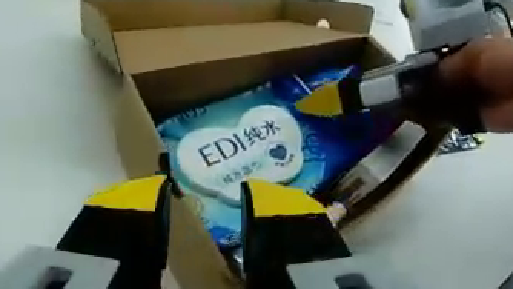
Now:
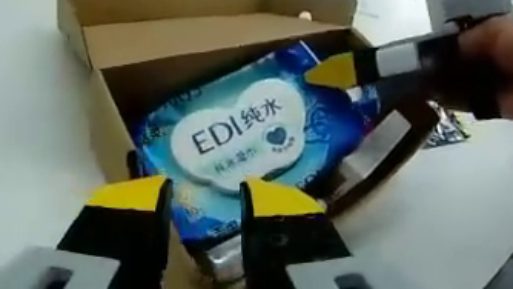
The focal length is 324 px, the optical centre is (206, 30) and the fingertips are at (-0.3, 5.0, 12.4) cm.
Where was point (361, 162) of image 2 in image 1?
[379, 166]
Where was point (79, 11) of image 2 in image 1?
[107, 16]
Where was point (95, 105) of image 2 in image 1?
[122, 111]
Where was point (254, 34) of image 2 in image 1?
[275, 42]
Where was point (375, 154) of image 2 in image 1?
[392, 159]
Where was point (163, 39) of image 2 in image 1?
[191, 45]
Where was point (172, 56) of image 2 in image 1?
[202, 62]
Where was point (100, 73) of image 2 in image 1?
[131, 78]
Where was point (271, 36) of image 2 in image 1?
[292, 43]
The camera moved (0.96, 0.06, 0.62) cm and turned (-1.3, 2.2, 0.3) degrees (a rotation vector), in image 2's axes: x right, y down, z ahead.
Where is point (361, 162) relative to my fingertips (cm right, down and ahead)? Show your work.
In image 1: (379, 166)
Lens distortion: too large to triangulate
Depth by eye ≈ 22.7 cm
Right of the camera ≈ 12.6 cm
Down from the camera ≈ 10.7 cm
From the fingertips = (right, down, depth) − fingertips = (12.6, 10.7, 22.7) − (-0.3, 5.0, 12.4) = (12.9, 5.7, 10.3) cm
Would closing now pinch that exact spot? no
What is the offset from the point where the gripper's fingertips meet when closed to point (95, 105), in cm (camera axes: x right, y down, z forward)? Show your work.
In image 1: (122, 111)
Lens distortion: too large to triangulate
Depth by eye ≈ 20.6 cm
Right of the camera ≈ -7.5 cm
Down from the camera ≈ 5.0 cm
From the fingertips = (right, down, depth) − fingertips = (-7.5, 5.0, 20.6) − (-0.3, 5.0, 12.4) = (-7.2, 0.0, 8.2) cm
Would closing now pinch that exact spot? no
